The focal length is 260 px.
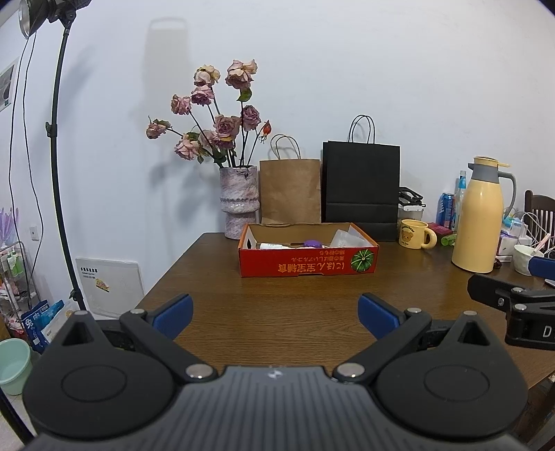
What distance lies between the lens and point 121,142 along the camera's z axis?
89.1 centimetres

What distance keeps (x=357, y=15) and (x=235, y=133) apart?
0.71 m

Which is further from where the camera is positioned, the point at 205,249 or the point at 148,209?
the point at 148,209

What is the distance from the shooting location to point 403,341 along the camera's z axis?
0.07m

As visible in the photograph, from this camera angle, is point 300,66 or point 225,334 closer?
point 225,334

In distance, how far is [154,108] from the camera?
33.55 inches

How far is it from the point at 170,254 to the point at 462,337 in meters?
1.08

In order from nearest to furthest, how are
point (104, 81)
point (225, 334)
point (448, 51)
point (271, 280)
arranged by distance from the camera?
point (225, 334)
point (271, 280)
point (448, 51)
point (104, 81)

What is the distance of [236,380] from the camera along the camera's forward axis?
0.06 metres

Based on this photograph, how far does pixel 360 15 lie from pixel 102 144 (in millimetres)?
1195

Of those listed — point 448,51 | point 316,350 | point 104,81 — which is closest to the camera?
point 316,350

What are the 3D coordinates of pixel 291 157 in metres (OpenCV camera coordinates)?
(0.053, -0.263, 0.896)

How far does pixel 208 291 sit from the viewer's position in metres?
0.53

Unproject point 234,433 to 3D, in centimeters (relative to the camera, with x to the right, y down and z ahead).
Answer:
(-0.8, 3.9, 3.8)

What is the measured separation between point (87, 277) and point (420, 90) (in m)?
1.75

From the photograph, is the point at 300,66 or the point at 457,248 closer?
the point at 457,248

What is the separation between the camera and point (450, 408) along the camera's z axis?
0.124 ft

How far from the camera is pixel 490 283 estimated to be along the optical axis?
4.99 inches

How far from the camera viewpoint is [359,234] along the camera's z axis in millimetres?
710

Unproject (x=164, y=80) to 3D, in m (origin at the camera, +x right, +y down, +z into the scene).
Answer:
(-0.435, -0.587, 0.819)

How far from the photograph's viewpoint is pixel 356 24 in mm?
728

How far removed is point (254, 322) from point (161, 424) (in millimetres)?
407

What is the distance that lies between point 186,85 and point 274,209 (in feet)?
1.92
